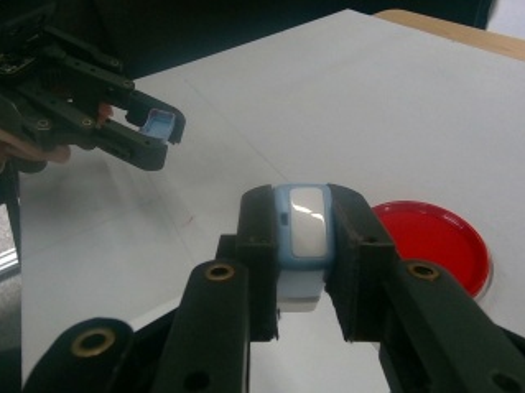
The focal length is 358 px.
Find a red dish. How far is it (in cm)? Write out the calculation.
Location: (438, 240)
Opposite edges: (375, 206), (489, 269)
Size in pixels = √((489 - 375)² + (269 - 206)²) = 130 px
True size ≈ 7.0 cm
Depth = focal length × true size / size in pixels = 358 × 7.0 / 130 = 19.3 cm
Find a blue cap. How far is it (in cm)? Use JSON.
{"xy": [160, 124], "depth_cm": 22.7}
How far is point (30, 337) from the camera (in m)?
0.210
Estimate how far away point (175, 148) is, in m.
0.334
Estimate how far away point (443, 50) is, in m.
0.415
